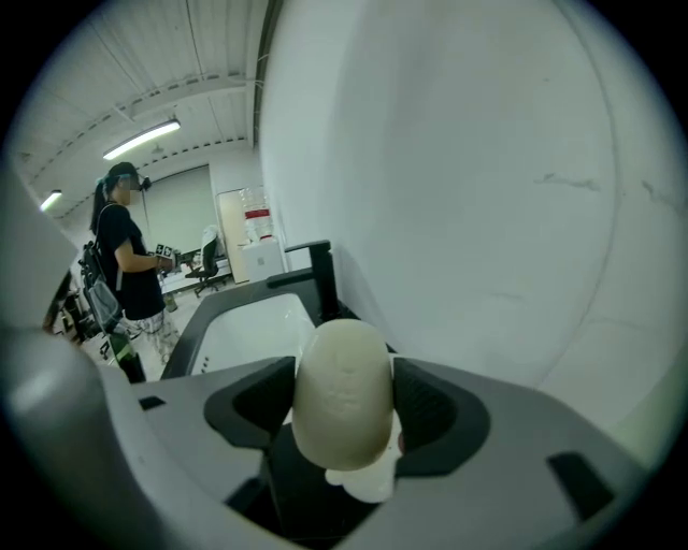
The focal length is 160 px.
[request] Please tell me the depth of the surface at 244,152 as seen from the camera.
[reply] ~244.7 centimetres
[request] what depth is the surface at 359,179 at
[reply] ~23.4 centimetres
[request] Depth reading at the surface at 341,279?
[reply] ~40.3 centimetres
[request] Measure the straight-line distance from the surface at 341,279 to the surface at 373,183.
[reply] ~24.5 centimetres
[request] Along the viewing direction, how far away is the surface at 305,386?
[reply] ~7.7 centimetres
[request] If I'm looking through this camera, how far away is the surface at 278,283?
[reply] ~32.4 centimetres
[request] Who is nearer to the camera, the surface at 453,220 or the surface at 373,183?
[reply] the surface at 453,220
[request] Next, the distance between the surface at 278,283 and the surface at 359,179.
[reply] ~24.9 centimetres
